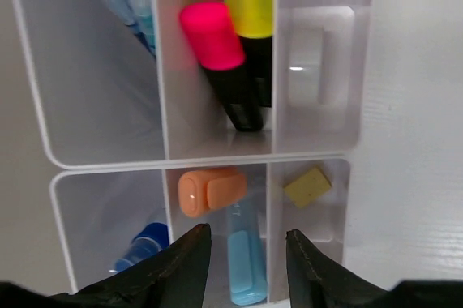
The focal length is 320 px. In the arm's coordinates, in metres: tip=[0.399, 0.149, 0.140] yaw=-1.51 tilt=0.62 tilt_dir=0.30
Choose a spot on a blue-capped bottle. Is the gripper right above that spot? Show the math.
Blue-capped bottle: pixel (142, 244)
Where the gripper would land: (258, 210)
Error right in the image ≈ -0.061 m
Error up in the image ≈ -0.017 m
Image right, in the arm's axes = (cos(yaw), sin(yaw)) = (cos(-1.51), sin(-1.51)) = (0.061, -0.998)
Image up, in the arm's axes = (-sin(yaw), cos(yaw)) = (0.998, 0.061)
Move = error right × image right + error up × image up = -0.061 × (0.061, -0.998) + (-0.017) × (0.998, 0.061) = (-0.021, 0.060) m
Target = tip + move = (0.399, 0.149) + (-0.021, 0.060) = (0.378, 0.209) m
Length of the move = √((-0.021)² + 0.060²) = 0.064 m
Lined up (within 0.02 m)? 0.064 ≥ 0.02, so no
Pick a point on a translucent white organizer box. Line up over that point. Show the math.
Translucent white organizer box: pixel (275, 121)
Where the gripper would land: (258, 210)
Error right in the image ≈ 0.009 m
Error up in the image ≈ 0.050 m
Image right, in the arm's axes = (cos(yaw), sin(yaw)) = (cos(-1.51), sin(-1.51)) = (0.061, -0.998)
Image up, in the arm's axes = (-sin(yaw), cos(yaw)) = (0.998, 0.061)
Move = error right × image right + error up × image up = 0.009 × (0.061, -0.998) + 0.050 × (0.998, 0.061) = (0.050, -0.006) m
Target = tip + move = (0.399, 0.149) + (0.050, -0.006) = (0.449, 0.143) m
Length of the move = √(0.050² + (-0.006)²) = 0.050 m
Lined up before moving (within 0.02 m)? 0.050 ≥ 0.02, so no
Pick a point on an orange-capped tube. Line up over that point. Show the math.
Orange-capped tube: pixel (212, 192)
Where the gripper would land: (258, 210)
Error right in the image ≈ -0.023 m
Error up in the image ≈ 0.011 m
Image right, in the arm's axes = (cos(yaw), sin(yaw)) = (cos(-1.51), sin(-1.51)) = (0.061, -0.998)
Image up, in the arm's axes = (-sin(yaw), cos(yaw)) = (0.998, 0.061)
Move = error right × image right + error up × image up = -0.023 × (0.061, -0.998) + 0.011 × (0.998, 0.061) = (0.010, 0.024) m
Target = tip + move = (0.399, 0.149) + (0.010, 0.024) = (0.409, 0.173) m
Length of the move = √(0.010² + 0.024²) = 0.026 m
Lined up before moving (within 0.02 m)? 0.026 ≥ 0.02, so no
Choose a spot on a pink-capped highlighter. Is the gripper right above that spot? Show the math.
Pink-capped highlighter: pixel (212, 36)
Where the gripper would land: (258, 210)
Error right in the image ≈ -0.025 m
Error up in the image ≈ 0.092 m
Image right, in the arm's axes = (cos(yaw), sin(yaw)) = (cos(-1.51), sin(-1.51)) = (0.061, -0.998)
Image up, in the arm's axes = (-sin(yaw), cos(yaw)) = (0.998, 0.061)
Move = error right × image right + error up × image up = -0.025 × (0.061, -0.998) + 0.092 × (0.998, 0.061) = (0.090, 0.031) m
Target = tip + move = (0.399, 0.149) + (0.090, 0.031) = (0.489, 0.180) m
Length of the move = √(0.090² + 0.031²) = 0.095 m
Lined up (within 0.02 m)? 0.095 ≥ 0.02, so no
